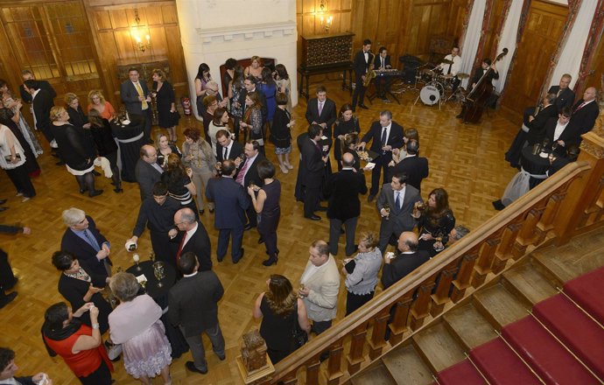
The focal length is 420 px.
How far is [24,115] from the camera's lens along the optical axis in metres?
8.78

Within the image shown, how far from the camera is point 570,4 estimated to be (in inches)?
308

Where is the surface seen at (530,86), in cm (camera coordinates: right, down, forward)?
(503, -234, 915)

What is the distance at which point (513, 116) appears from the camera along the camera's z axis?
966 cm

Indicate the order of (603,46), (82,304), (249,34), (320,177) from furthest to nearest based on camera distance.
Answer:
(249,34) > (603,46) > (320,177) > (82,304)

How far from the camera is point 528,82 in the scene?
9195 mm

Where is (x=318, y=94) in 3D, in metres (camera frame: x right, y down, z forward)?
(0.27, -1.60, 6.82)

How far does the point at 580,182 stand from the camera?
3309mm

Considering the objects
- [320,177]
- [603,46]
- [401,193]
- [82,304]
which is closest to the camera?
[82,304]

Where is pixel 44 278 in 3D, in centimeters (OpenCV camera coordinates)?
(-339, 114, 548)

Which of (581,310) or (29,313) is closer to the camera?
(581,310)

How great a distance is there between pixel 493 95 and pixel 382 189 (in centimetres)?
636

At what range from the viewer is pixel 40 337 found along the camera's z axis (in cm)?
473

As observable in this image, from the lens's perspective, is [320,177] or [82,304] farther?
[320,177]

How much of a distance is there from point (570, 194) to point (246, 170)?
3.60 meters

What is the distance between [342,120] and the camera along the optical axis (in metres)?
6.50

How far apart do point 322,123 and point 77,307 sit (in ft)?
14.5

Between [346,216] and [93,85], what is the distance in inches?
278

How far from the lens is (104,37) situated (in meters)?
8.82

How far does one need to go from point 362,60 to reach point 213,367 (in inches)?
295

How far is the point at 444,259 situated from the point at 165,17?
8.33 metres

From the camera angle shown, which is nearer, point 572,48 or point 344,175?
point 344,175

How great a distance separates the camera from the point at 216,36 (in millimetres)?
8766
